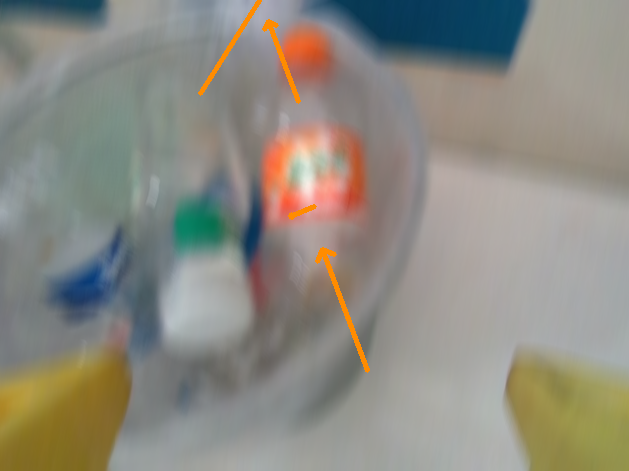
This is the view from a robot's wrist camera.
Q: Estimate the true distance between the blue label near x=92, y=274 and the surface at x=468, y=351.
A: 0.350 m
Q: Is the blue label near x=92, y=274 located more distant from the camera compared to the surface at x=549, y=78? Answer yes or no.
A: no
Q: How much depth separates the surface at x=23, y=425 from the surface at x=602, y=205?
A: 0.397 m
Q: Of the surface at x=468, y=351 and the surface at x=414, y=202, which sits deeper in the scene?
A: the surface at x=468, y=351
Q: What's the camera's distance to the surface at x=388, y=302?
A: 0.434 m
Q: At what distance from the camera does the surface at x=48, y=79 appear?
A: 0.255 m
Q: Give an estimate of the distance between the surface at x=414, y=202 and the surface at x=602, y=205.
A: 0.420 m
